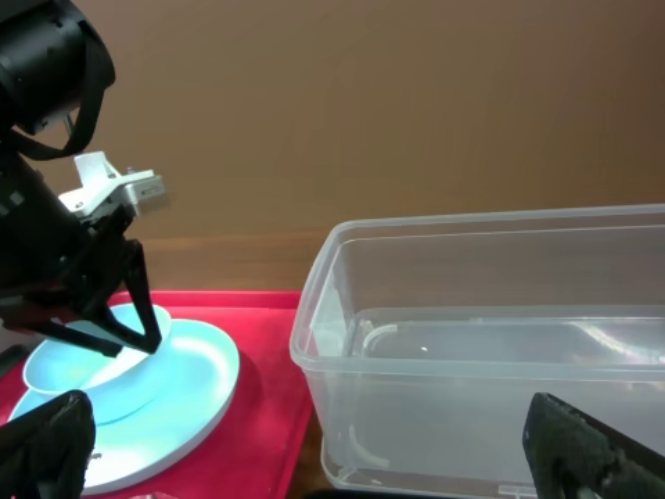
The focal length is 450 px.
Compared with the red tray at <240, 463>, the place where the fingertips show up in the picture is higher.
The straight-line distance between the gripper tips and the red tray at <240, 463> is 0.239 m.
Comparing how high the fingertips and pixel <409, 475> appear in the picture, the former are higher.
